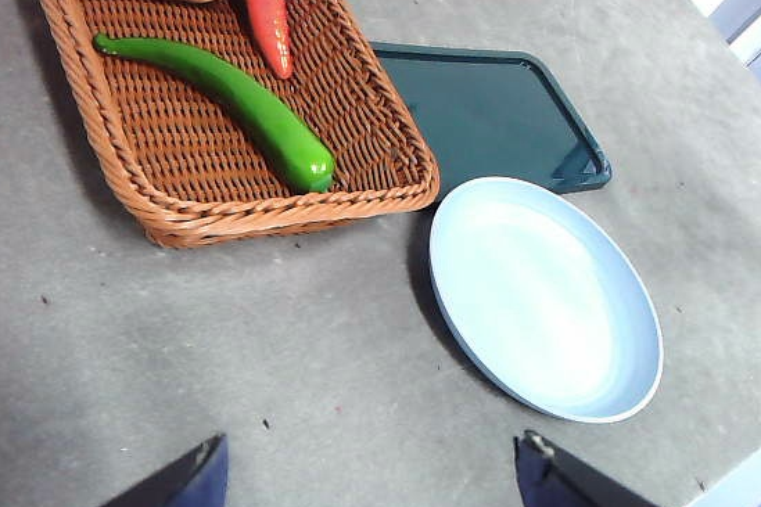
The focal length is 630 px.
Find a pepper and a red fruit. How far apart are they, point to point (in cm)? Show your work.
Pepper: at (229, 93), depth ≈ 37.8 cm
Red fruit: at (270, 28), depth ≈ 42.7 cm
Difference across the image ≈ 6.4 cm
Depth difference = 42.7 − 37.8 = 4.9 cm
Distance = √(difference across the image² + depth difference²) = √(6.4² + 4.9²) = 8.1 cm
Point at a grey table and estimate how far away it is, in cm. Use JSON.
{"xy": [268, 478], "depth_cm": 31.2}
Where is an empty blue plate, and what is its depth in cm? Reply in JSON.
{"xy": [545, 301], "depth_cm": 46.7}
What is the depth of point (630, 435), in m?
0.44
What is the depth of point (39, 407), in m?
0.28
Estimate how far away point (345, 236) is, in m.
0.41
